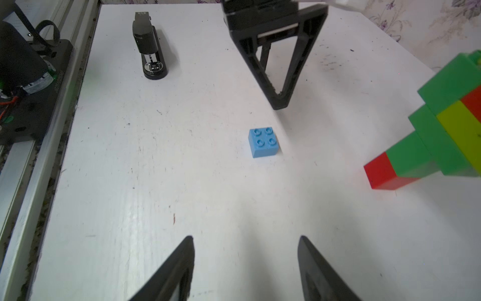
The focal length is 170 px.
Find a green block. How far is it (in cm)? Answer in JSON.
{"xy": [442, 135], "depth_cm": 15.1}
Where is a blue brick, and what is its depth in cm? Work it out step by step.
Position in the image: (264, 141)
Endpoints: (261, 128), (265, 156)
Size in pixels = √((265 - 261)² + (156 - 128)²) = 28 px
Real size ≈ 3.6 cm
Depth = focal length × real size / size in pixels = 170 × 3.6 / 28 = 21.9 cm
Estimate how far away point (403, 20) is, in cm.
44.9
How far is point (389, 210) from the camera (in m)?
0.207
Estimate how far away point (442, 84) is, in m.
0.152
